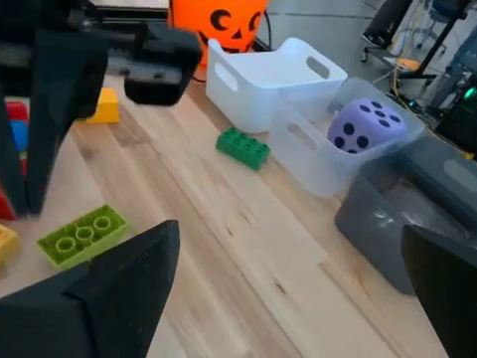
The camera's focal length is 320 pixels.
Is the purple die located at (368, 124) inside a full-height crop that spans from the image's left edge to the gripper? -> no
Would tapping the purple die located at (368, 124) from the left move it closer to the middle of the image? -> no
